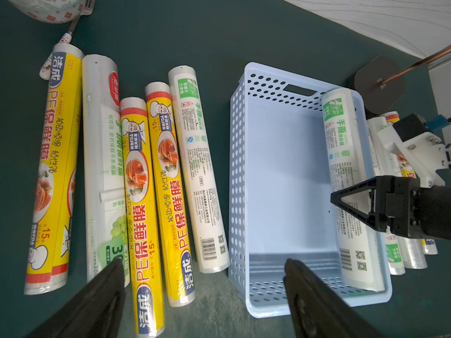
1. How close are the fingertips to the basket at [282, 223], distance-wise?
Roughly 0.290 meters.
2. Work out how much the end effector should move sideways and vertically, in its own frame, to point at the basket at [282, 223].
0.136 meters to the right, 0.160 meters down.
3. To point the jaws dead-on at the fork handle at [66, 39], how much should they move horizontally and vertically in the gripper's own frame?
0.222 meters to the left, 0.117 meters up.
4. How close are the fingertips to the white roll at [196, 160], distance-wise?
Roughly 0.197 meters.
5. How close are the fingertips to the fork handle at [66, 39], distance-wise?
Roughly 0.380 meters.
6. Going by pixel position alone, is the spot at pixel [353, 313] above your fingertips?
No.
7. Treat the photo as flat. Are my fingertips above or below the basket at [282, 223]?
Below.
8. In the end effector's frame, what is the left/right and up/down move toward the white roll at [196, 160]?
0.017 meters to the left, 0.036 meters down.
